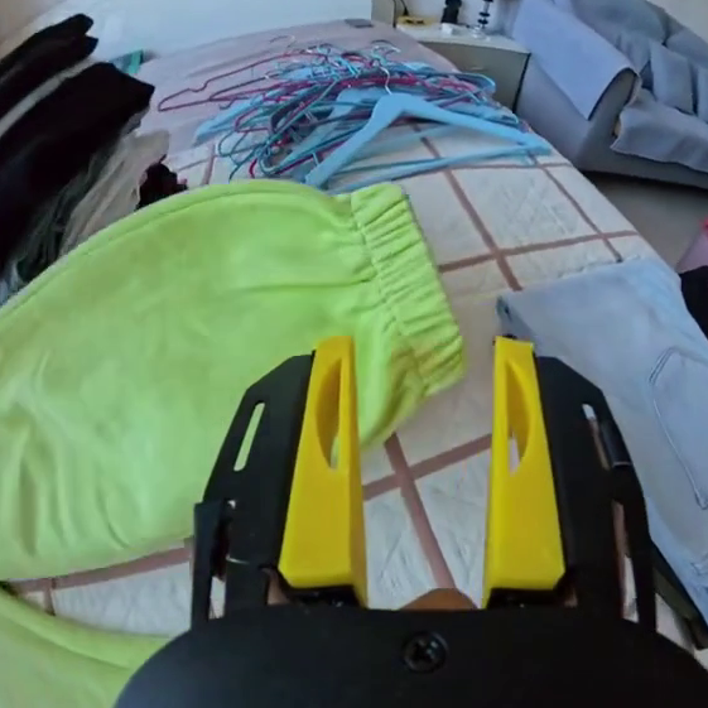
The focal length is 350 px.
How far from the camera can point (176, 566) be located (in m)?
0.212

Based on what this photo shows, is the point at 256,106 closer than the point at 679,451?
No

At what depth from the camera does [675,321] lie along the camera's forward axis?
0.251m

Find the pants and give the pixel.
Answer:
[140,338]

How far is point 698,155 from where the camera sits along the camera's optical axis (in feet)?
3.152

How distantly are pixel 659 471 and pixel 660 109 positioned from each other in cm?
181.2

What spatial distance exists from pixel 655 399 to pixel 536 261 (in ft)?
0.614

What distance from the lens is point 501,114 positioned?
482mm

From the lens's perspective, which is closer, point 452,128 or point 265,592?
point 265,592

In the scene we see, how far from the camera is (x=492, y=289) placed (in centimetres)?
31.5

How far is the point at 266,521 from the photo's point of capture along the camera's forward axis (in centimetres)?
6.9

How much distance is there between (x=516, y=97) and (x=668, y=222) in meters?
0.907

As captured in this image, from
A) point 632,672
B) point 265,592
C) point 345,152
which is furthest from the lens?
point 345,152

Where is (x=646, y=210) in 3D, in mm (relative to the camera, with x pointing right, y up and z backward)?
(1260, 696, -1150)

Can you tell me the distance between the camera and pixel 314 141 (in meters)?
0.441

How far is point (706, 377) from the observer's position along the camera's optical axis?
0.702ft

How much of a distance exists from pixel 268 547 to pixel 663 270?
1.452ft

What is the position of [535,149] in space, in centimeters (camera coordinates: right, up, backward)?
(26.4, 32.9, -45.3)

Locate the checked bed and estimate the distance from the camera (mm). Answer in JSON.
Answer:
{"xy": [506, 213], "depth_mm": 375}

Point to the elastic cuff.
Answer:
[413, 300]
